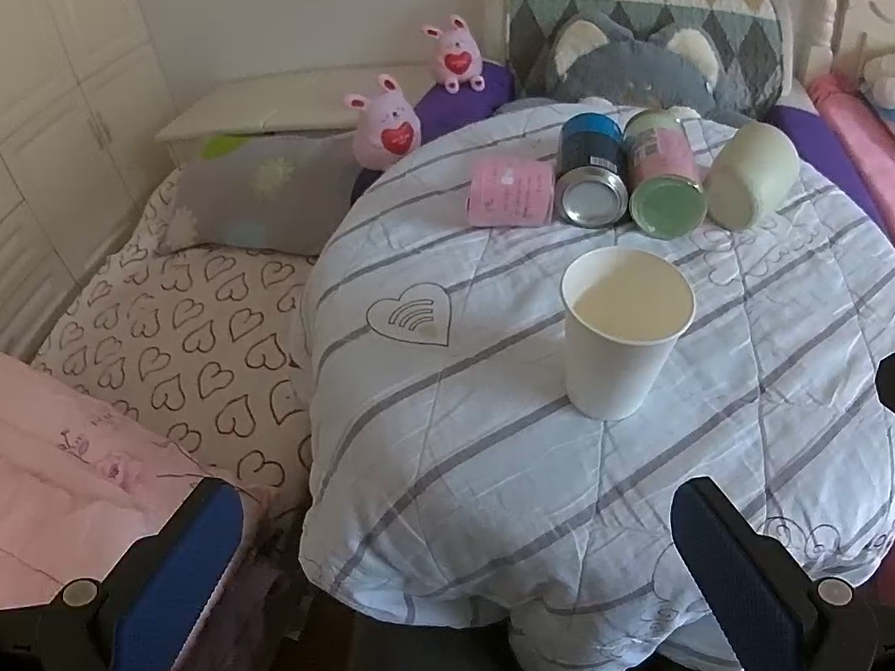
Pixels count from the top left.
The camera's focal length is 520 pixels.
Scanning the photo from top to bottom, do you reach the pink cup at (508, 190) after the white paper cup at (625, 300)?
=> No.
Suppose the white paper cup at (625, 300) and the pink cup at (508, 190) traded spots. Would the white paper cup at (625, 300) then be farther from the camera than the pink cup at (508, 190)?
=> Yes.
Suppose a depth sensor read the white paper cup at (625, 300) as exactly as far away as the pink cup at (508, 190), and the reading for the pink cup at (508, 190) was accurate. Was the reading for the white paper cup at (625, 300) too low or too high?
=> Too high.
